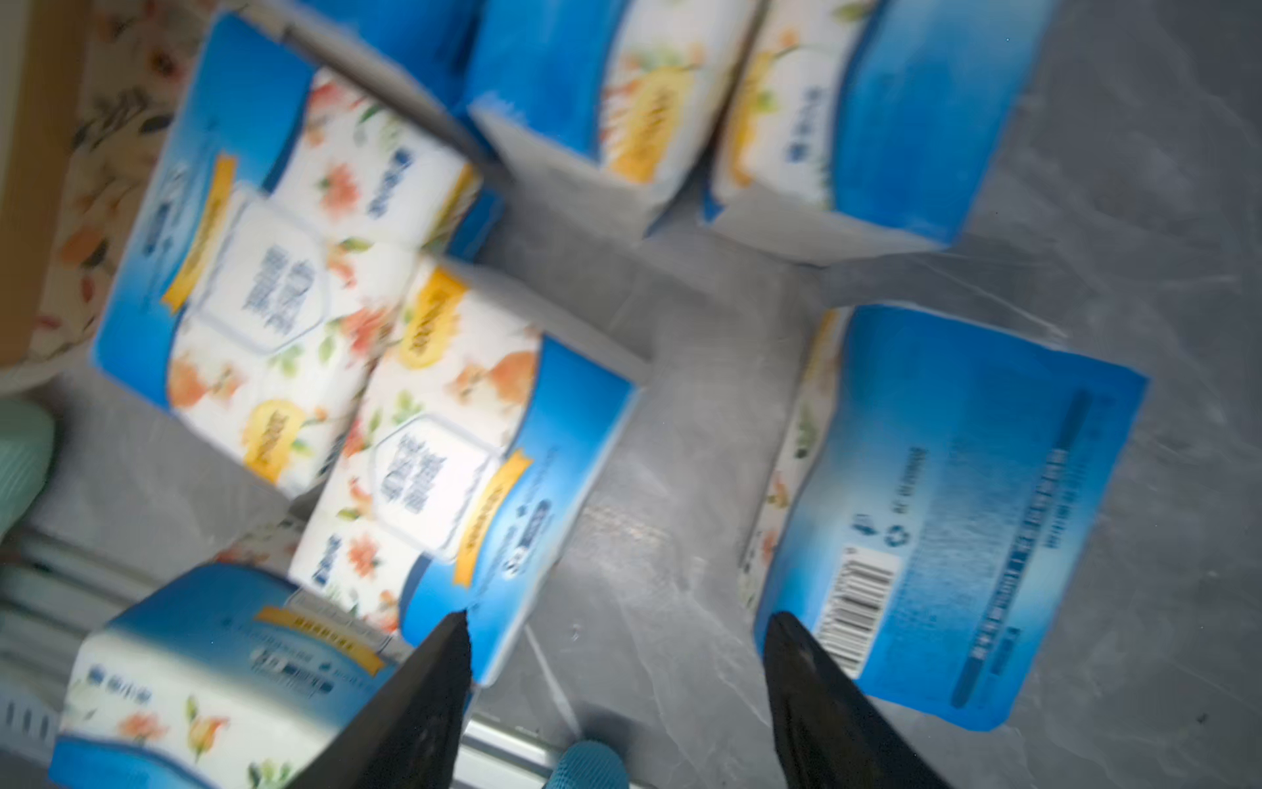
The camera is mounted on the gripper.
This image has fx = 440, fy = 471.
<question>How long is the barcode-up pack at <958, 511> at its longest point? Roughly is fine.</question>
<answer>Looks like 13 cm.</answer>
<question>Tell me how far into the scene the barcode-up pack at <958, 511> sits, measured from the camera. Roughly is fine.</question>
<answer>15 cm or so.</answer>
